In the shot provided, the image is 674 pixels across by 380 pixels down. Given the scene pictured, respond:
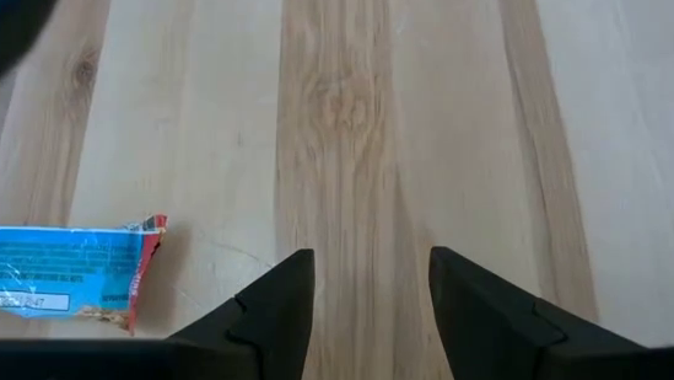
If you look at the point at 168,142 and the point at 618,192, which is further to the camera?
the point at 168,142

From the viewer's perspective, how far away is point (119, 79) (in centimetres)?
18.0

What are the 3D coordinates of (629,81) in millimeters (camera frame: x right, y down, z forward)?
(106, -39, 143)

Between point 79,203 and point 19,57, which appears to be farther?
point 19,57

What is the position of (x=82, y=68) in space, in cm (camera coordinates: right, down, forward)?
(-11.8, -5.7, 18.5)

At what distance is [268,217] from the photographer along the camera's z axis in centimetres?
14.9

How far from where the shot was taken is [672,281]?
4.80 inches

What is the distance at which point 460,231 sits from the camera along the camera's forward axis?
0.447 feet

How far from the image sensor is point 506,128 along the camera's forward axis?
0.145 m

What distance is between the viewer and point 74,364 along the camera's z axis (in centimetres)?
3.4

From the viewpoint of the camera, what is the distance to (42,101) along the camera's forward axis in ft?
0.599

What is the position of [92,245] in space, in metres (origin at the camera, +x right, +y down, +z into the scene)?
(-0.087, 0.020, 0.140)

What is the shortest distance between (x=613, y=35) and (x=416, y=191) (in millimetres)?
96

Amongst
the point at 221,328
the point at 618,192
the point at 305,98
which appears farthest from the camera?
the point at 305,98

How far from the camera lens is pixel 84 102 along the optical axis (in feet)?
0.586

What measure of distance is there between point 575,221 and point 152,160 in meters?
0.160

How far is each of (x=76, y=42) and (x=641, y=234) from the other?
0.247 m

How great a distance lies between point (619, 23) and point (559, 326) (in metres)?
0.141

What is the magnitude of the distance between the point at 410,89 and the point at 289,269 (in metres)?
0.096

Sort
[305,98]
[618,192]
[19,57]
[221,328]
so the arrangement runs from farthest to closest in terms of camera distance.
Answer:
1. [19,57]
2. [305,98]
3. [618,192]
4. [221,328]

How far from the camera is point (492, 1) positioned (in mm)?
161

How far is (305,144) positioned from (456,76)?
6.4 centimetres

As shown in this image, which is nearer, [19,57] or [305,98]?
[305,98]
